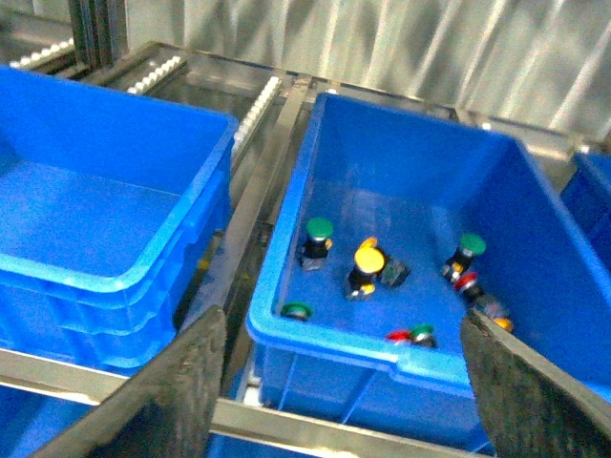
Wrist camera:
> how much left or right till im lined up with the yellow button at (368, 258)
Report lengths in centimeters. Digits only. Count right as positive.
7.6
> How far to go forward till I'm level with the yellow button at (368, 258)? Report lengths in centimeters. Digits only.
34.5
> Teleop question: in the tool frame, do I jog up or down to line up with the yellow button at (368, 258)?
down
